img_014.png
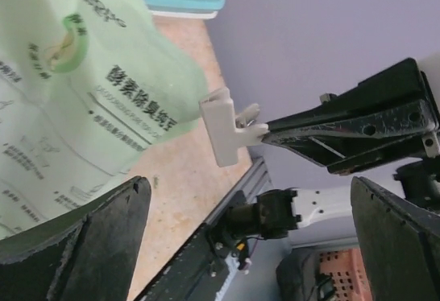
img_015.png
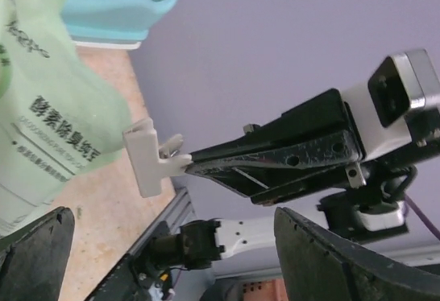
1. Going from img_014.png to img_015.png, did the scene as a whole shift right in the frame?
no
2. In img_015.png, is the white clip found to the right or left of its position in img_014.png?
left
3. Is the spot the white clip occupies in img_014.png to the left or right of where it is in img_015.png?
right
